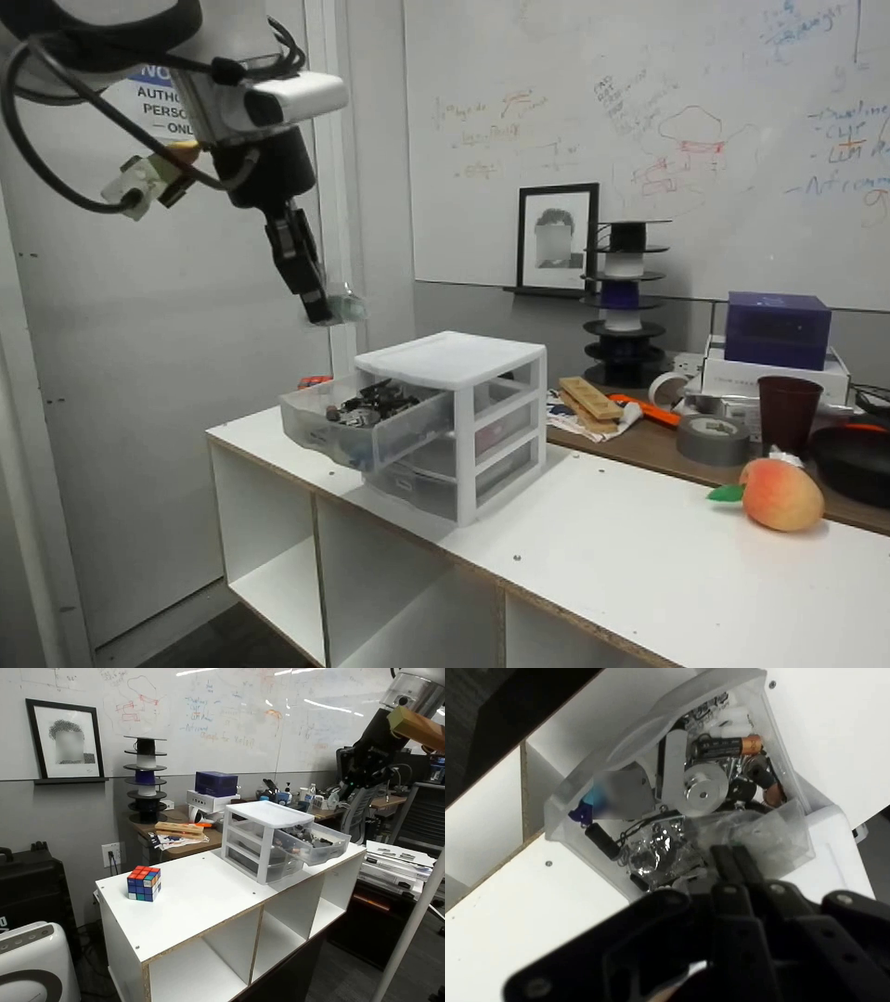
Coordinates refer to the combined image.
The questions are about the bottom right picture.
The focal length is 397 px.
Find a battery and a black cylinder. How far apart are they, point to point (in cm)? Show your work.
Battery: pixel (722, 747), depth ≈ 27.4 cm
Black cylinder: pixel (602, 840), depth ≈ 30.0 cm
Difference across the image ≈ 10.7 cm
Depth difference = 30.0 - 27.4 = 2.6 cm
Total distance = √(difference across the image² + depth difference²) = √(10.7² + 2.6²) = 11.0 cm
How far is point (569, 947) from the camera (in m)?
0.098
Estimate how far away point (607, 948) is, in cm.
9.7
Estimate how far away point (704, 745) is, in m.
0.271
